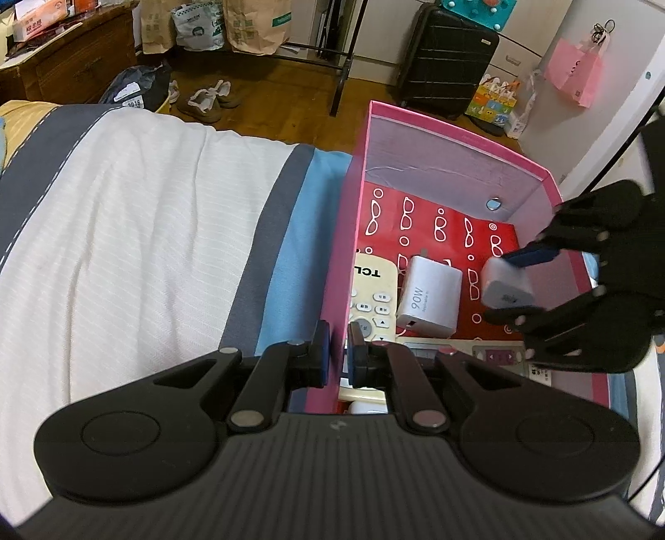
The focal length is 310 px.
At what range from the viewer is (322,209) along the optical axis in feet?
1.00

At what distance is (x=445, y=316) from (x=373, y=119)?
17.7 cm

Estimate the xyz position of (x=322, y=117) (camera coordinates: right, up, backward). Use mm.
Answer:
(-56, 544, -1128)

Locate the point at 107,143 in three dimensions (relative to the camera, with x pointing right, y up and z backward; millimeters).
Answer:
(-290, 143, -296)

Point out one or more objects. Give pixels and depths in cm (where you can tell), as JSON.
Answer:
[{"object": "black suitcase", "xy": [445, 62], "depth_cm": 108.6}, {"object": "pink box", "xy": [457, 137], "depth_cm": 25.7}, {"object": "wooden dresser", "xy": [71, 54]}]

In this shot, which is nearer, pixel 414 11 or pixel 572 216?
pixel 572 216

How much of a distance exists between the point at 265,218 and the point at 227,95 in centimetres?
101.6

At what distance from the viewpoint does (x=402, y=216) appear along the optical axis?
0.29 m

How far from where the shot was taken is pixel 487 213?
318mm

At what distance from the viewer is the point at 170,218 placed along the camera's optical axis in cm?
26.5

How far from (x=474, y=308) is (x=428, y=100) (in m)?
1.30

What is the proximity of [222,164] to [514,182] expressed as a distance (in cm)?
31.4

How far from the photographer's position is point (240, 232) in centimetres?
27.4

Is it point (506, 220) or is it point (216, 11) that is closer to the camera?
point (506, 220)

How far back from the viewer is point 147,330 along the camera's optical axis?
0.21m

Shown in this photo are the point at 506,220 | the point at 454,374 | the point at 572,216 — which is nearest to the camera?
the point at 454,374

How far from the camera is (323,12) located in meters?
1.21

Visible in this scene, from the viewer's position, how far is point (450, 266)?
256 millimetres
